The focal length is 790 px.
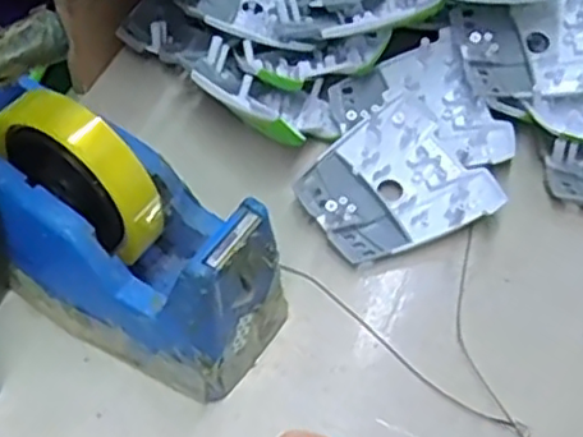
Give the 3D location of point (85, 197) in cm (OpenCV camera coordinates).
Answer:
(-10.2, -1.0, 38.6)

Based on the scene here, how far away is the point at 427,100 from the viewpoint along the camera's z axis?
53.4 centimetres

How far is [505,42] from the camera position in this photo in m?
0.524

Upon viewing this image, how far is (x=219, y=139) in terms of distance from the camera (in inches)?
20.61

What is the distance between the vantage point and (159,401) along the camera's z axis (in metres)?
0.401

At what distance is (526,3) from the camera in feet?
1.654

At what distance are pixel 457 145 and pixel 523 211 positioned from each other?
0.066 meters

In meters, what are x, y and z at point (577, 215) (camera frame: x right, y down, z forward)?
(0.176, -0.002, 0.491)

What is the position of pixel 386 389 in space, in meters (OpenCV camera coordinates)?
(0.049, 0.089, 0.411)

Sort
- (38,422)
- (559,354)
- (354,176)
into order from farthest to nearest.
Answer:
(354,176) → (559,354) → (38,422)

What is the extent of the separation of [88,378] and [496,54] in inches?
12.99

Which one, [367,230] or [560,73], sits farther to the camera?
[560,73]

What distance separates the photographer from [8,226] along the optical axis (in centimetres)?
39.3

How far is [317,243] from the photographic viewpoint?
469 mm

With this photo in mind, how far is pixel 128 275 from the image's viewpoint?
383 mm

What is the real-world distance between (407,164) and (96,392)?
0.236m

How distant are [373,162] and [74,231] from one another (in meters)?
0.205

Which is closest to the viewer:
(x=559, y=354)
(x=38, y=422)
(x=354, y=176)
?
(x=38, y=422)

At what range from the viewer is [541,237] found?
0.483 metres

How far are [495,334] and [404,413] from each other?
0.242 feet

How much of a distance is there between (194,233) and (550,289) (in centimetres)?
20.9

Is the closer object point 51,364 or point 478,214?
point 51,364
